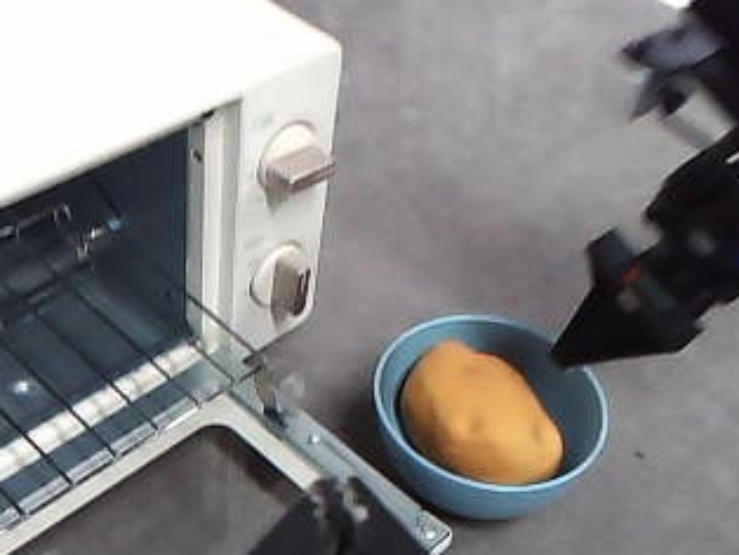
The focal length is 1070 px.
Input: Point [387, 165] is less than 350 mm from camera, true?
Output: No
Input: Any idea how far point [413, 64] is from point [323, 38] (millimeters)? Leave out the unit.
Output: 419
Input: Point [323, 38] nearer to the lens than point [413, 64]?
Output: Yes
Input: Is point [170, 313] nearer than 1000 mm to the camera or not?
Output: Yes
